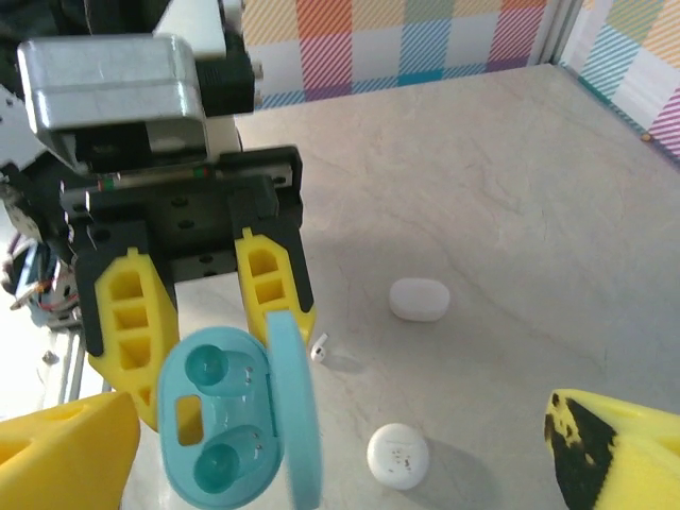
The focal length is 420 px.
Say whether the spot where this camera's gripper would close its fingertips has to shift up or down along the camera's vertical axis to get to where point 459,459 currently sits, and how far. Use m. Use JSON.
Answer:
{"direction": "down", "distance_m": 0.134}

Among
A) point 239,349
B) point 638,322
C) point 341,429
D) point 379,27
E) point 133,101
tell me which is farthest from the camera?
point 379,27

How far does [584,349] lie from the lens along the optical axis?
1.314 ft

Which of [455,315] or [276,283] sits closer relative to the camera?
[276,283]

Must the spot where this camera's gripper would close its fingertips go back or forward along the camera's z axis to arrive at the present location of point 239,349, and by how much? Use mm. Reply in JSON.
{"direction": "forward", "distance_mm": 54}

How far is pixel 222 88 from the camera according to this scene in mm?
121

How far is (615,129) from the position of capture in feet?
2.02

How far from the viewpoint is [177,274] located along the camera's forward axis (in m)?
0.20

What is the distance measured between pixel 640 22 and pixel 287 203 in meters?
0.70

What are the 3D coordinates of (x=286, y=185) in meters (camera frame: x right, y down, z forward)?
(-0.022, -0.032, 0.186)

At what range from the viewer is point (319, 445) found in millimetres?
113

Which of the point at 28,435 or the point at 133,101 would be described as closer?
the point at 28,435

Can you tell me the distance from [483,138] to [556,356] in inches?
13.54

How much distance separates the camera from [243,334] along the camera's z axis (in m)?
0.15

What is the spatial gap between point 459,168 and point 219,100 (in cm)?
49.7

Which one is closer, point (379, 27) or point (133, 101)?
point (133, 101)

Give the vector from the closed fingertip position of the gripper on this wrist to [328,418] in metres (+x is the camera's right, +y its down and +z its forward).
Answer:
(-0.007, 0.108, 0.276)

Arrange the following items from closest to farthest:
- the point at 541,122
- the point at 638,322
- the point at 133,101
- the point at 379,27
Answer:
the point at 133,101 < the point at 638,322 < the point at 541,122 < the point at 379,27

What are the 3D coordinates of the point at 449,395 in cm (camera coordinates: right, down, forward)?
(10.4, 12.6, 37.8)

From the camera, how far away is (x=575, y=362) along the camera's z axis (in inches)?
15.45

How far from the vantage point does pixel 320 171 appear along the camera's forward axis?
1.891 feet

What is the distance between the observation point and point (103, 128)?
106mm

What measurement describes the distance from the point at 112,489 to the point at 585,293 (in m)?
0.47

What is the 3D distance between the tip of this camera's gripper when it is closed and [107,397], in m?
0.05

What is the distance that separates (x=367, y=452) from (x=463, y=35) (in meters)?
0.70

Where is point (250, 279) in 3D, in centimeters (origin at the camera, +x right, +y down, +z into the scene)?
(-3.2, 0.9, 15.6)

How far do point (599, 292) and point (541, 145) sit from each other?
0.26 meters
